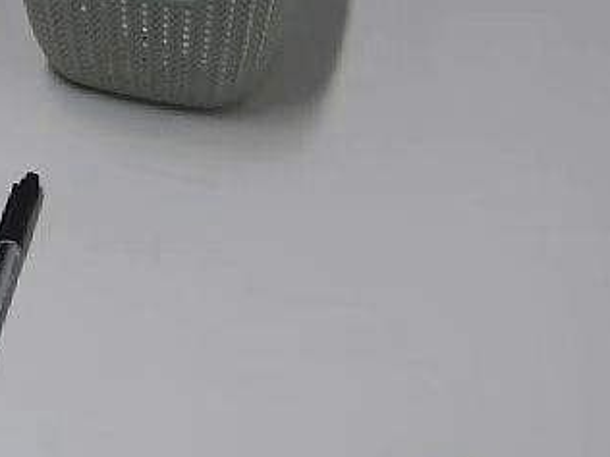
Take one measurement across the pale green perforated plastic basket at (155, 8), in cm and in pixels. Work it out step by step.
Real span: about 13.2 cm
Opposite edges: (27, 12), (286, 12)
Span in pixels = 286 - 27 = 259 px
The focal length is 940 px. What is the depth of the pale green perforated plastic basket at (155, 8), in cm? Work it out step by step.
Distance from the camera = focal length * real span / span in pixels = 940 * 13.2 / 259 = 47.9 cm
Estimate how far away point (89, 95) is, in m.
0.518
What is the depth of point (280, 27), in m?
0.485
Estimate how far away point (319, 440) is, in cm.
39.2
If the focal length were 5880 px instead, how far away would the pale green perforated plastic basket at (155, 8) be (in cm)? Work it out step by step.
Distance from the camera = focal length * real span / span in pixels = 5880 * 13.2 / 259 = 299.7 cm
